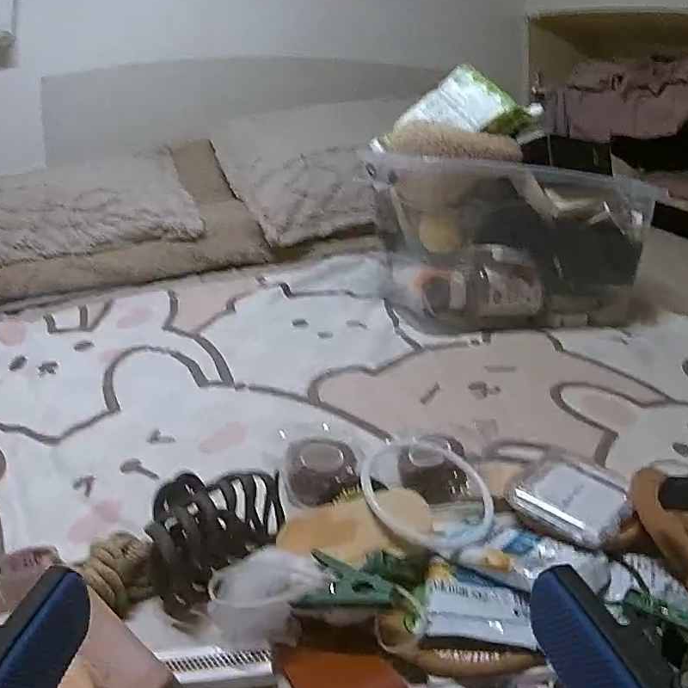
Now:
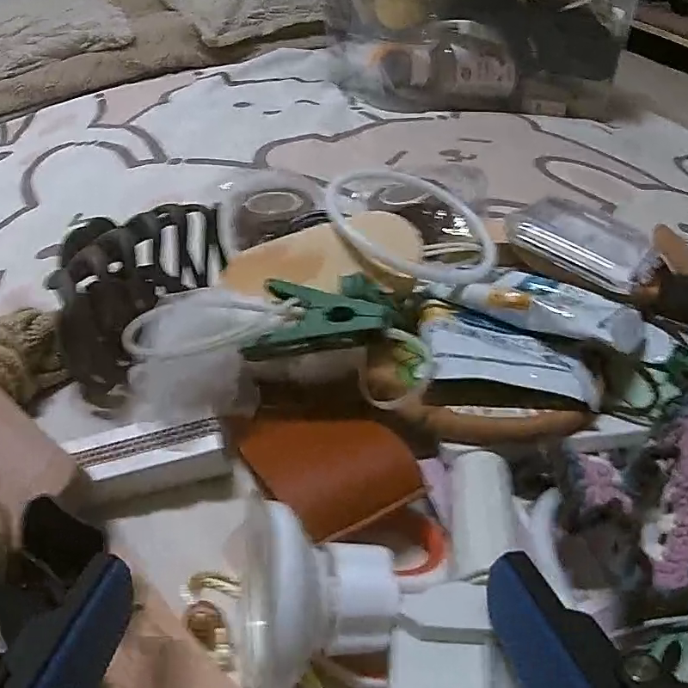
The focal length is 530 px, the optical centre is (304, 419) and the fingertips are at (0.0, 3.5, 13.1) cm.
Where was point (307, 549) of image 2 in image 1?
out of view
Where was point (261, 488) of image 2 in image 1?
out of view
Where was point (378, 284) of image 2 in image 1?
[395, 551]
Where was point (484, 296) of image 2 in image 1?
[476, 559]
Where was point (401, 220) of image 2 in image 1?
[417, 498]
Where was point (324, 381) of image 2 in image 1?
[349, 623]
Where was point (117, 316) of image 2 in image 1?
[197, 552]
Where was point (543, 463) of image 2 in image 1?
out of view
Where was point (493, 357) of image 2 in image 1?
[473, 614]
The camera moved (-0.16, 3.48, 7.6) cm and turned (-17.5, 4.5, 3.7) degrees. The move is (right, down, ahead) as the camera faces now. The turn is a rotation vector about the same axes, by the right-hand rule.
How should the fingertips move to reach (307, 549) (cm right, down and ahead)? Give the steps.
In image 1: out of view, so can't triangulate
Depth ≈ 12.0 cm
Right of the camera = (x - centre x) · depth / focal length = (307 - 304) · 12.0 / 530 = 0.1 cm
Down from the camera = (y - centre y) · depth / focal length = (549 - 419) · 12.0 / 530 = 2.9 cm
From the fingertips = (right, down, depth) - fingertips = (0.1, 2.9, 12.0) - (0.0, 3.5, 13.1) = (0.1, -0.6, -1.1) cm
If I closed now, would that point be between the fingertips? yes
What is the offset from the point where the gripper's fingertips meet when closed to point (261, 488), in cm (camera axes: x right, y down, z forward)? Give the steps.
In image 1: out of view, so can't triangulate
Depth ≈ 16.6 cm
Right of the camera = (x - centre x) · depth / focal length = (261 - 304) · 16.6 / 530 = -1.3 cm
Down from the camera = (y - centre y) · depth / focal length = (488 - 419) · 16.6 / 530 = 2.2 cm
From the fingertips = (right, down, depth) - fingertips = (-1.3, 2.2, 16.6) - (0.0, 3.5, 13.1) = (-1.3, -1.3, 3.5) cm
If I closed now, would that point be between the fingertips? no
